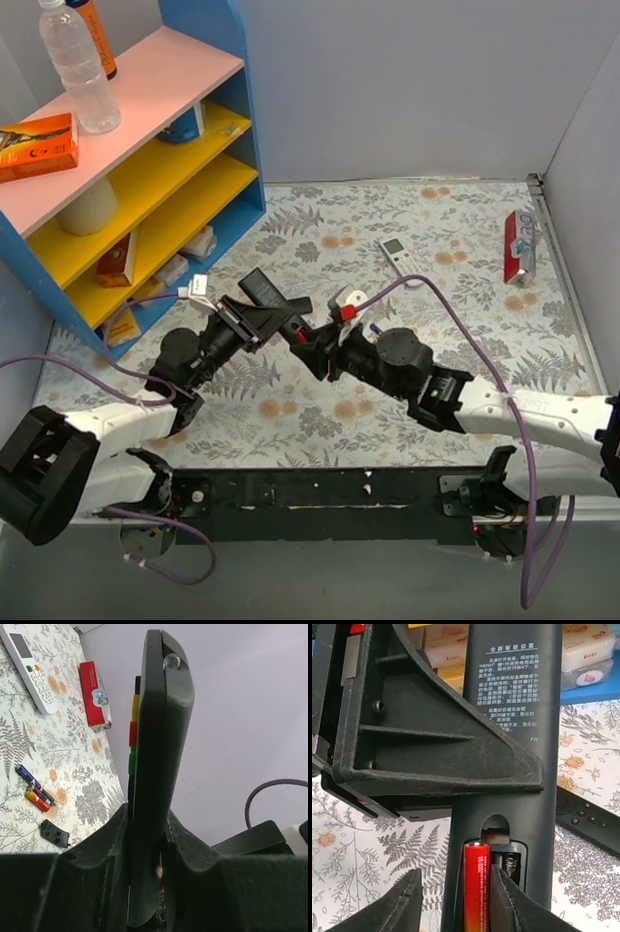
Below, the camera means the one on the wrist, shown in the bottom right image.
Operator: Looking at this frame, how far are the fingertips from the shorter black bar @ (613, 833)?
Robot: That's about 248 millimetres.
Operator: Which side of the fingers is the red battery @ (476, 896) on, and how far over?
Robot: Something like 8 millimetres right.
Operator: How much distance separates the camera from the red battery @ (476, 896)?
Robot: 141 millimetres.
